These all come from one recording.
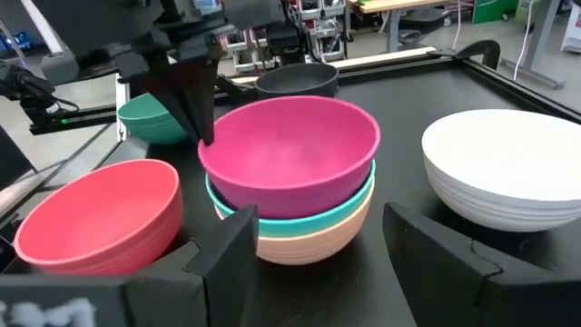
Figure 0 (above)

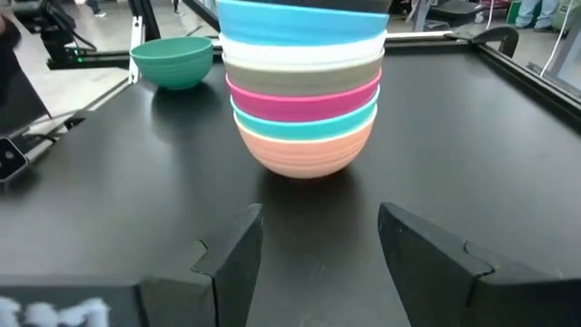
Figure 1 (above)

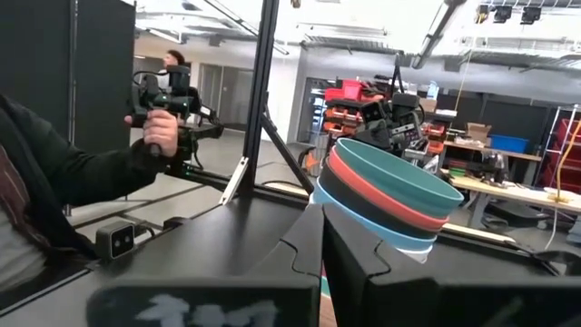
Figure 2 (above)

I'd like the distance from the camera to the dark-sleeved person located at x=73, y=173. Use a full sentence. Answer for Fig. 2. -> The distance between the lens and the dark-sleeved person located at x=73, y=173 is 26.1 inches.
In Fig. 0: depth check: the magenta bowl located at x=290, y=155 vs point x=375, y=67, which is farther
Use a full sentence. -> Between the magenta bowl located at x=290, y=155 and point x=375, y=67, the greater distance from the camera belongs to point x=375, y=67.
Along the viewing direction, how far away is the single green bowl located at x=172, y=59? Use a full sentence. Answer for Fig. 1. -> Looking through the camera, the single green bowl located at x=172, y=59 is about 18.5 inches away.
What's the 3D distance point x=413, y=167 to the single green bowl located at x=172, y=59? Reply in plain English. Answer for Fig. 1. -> Straight-line distance, point x=413, y=167 to the single green bowl located at x=172, y=59: 15.6 inches.
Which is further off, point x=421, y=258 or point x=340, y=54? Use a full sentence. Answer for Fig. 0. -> Of point x=421, y=258 and point x=340, y=54, the more distant from the viewpoint is point x=340, y=54.
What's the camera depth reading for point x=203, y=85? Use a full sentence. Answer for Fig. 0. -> Point x=203, y=85 appears at a camera distance of 9.4 inches.
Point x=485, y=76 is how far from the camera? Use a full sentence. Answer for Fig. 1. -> Looking through the camera, point x=485, y=76 is about 19.6 inches away.
